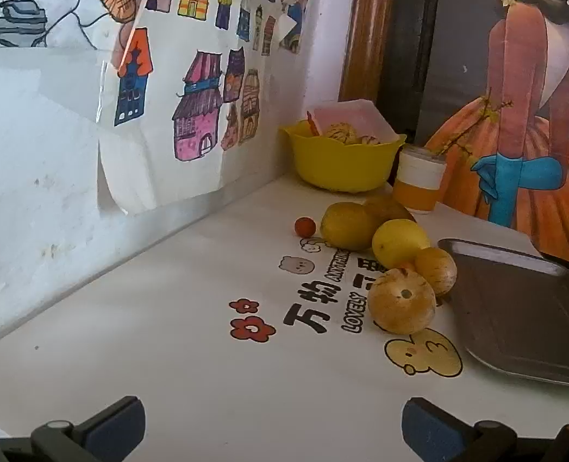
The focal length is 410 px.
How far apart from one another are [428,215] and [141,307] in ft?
1.767

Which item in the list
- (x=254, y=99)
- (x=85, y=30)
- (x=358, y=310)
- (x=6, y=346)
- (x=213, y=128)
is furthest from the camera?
(x=254, y=99)

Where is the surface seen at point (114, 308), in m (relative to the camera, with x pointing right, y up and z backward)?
(-0.119, -0.051, -0.260)

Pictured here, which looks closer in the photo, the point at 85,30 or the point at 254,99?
the point at 85,30

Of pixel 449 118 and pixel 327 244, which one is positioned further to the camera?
pixel 449 118

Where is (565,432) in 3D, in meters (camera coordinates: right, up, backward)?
(0.070, -0.045, -0.072)

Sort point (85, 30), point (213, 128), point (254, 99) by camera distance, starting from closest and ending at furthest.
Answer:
point (85, 30)
point (213, 128)
point (254, 99)

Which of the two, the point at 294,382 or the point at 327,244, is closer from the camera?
the point at 294,382

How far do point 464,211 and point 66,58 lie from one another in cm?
97.6

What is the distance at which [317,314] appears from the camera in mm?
299

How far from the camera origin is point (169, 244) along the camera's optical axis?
14.99 inches

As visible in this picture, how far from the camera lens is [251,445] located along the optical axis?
0.171m

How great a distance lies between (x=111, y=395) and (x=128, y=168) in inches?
7.32

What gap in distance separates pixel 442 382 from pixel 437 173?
1.551 feet

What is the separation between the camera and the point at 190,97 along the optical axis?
0.369 metres

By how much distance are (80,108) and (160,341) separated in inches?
6.67

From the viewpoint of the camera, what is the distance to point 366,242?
42.3 cm

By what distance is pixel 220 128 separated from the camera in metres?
0.433

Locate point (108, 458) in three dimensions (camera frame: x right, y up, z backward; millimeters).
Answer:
(-50, -62, -92)

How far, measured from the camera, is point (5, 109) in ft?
0.606

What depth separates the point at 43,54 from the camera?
0.199 m

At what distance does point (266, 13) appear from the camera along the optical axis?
505 mm

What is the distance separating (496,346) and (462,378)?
71 millimetres
